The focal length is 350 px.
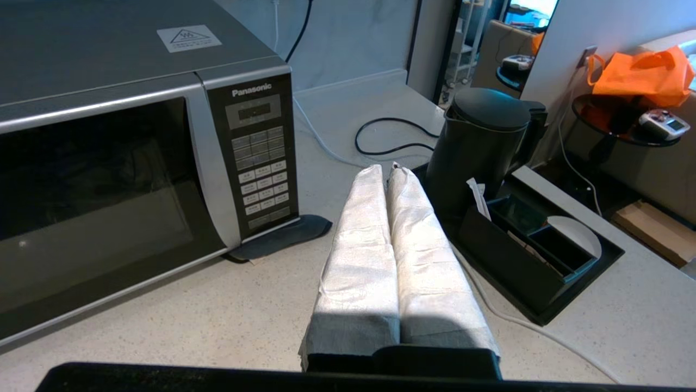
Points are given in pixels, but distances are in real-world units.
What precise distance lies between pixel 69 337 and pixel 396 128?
722mm

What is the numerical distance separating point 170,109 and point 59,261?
8.10 inches

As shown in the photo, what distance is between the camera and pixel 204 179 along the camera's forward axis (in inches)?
15.89

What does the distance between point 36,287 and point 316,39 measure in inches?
27.26

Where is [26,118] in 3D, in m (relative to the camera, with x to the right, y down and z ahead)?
(-0.278, -0.066, 0.301)

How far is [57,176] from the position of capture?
0.328 metres

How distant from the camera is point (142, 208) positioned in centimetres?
39.4

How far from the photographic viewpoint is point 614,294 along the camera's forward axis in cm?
52.4

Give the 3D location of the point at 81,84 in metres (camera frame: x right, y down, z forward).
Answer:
(-0.270, -0.112, 0.352)

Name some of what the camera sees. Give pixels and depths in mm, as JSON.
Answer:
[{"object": "microwave", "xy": [109, 163], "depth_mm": 347}, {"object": "black kettle", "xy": [478, 147], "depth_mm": 510}]

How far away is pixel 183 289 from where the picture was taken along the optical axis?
1.668 feet

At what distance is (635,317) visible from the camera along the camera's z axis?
0.497 metres

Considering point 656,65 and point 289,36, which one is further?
point 656,65

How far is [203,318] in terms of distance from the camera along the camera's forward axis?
481 mm

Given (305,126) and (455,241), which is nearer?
(455,241)

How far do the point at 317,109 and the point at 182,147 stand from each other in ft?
1.846

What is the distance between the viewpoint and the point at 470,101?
519mm

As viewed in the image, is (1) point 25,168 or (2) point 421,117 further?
(2) point 421,117
